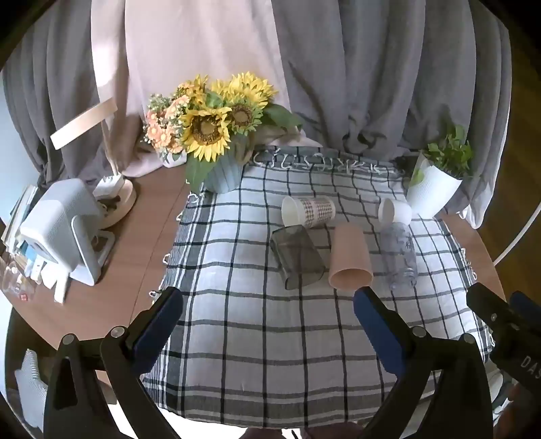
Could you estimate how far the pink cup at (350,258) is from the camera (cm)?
Somewhere near 30.1 cm.
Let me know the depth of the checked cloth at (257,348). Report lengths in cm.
Its depth is about 27.0 cm.
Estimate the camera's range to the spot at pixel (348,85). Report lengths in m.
0.380 m.
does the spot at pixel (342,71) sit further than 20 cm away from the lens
Yes
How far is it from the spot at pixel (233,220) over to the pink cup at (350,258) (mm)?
My estimate is 247 mm.
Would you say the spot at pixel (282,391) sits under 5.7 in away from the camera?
No
